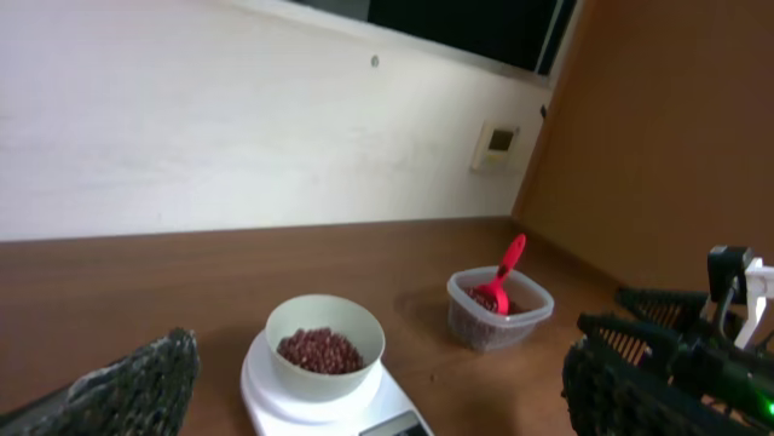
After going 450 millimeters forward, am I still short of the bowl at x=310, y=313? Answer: no
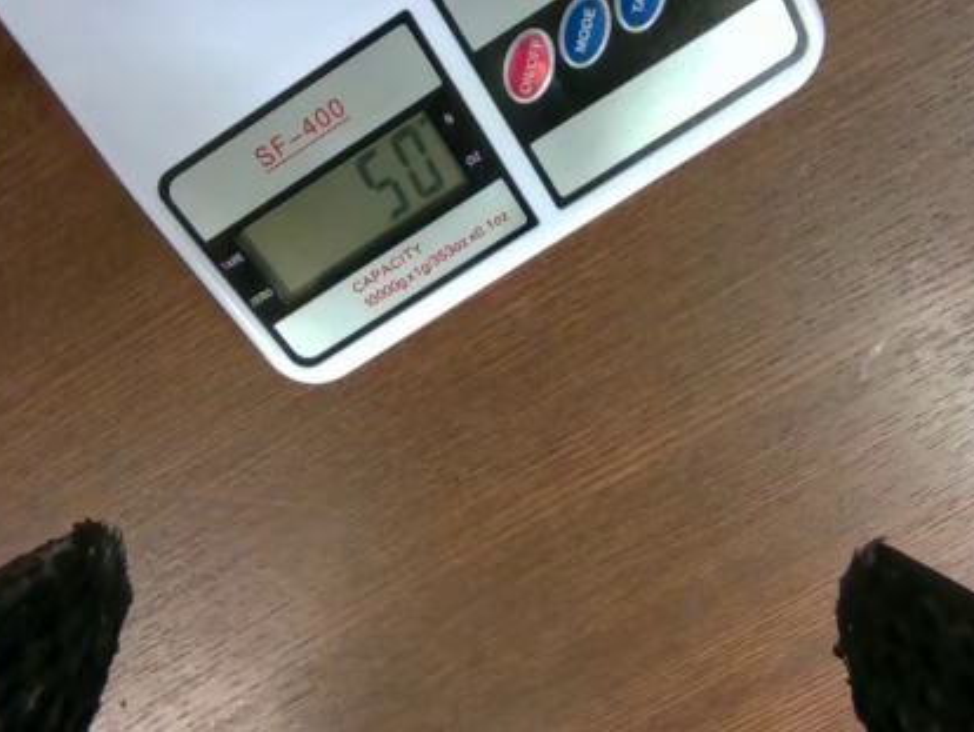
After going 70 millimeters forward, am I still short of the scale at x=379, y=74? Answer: yes
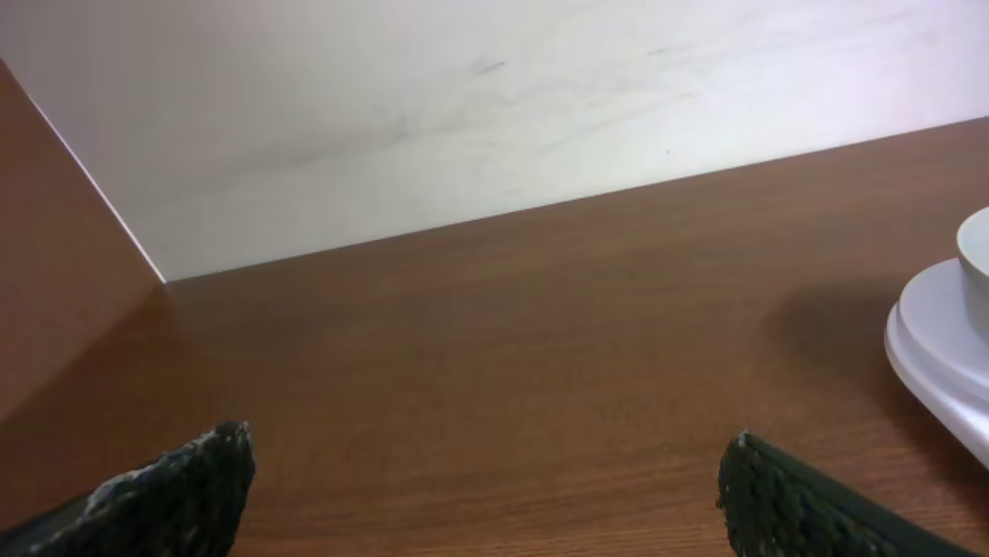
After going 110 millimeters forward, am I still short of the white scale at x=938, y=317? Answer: yes
